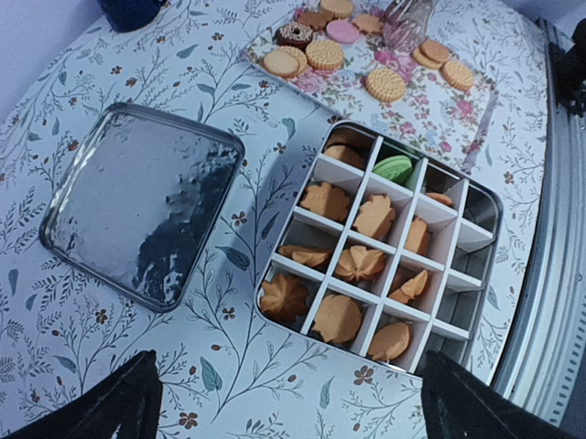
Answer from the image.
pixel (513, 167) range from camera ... 32 centimeters
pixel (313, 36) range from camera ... 36 centimeters
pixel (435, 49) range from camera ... 35 centimeters
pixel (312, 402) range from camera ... 24 centimeters
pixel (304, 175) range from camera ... 30 centimeters
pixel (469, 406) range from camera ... 6 centimeters
